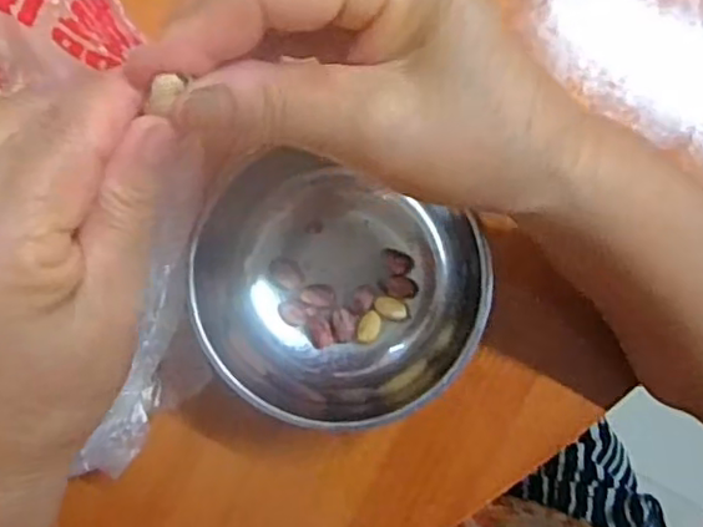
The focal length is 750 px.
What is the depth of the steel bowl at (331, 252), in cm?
31.8
